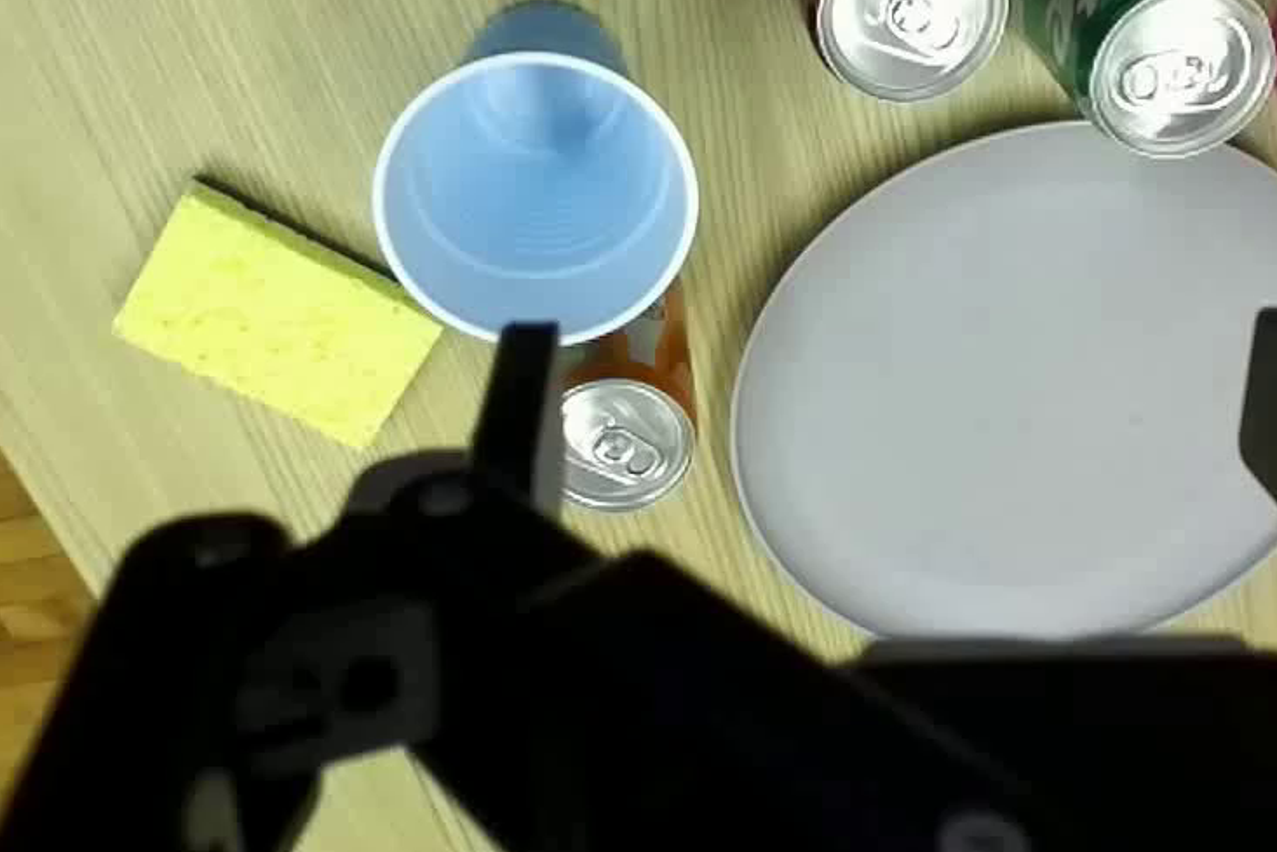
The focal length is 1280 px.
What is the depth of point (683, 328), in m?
0.504
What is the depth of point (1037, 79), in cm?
48.1
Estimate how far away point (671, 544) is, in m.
0.569
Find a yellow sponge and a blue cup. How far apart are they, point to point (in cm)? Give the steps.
Yellow sponge: at (256, 309), depth ~ 48.8 cm
Blue cup: at (535, 199), depth ~ 45.0 cm
Difference across the image ~ 11.8 cm
Depth difference = 48.8 - 45.0 = 3.8 cm
Distance = sqrt(difference across the image**2 + depth difference**2) = sqrt(11.8**2 + 3.8**2) = 12.4 cm
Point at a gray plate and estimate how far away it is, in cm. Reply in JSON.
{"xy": [999, 486], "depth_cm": 55.5}
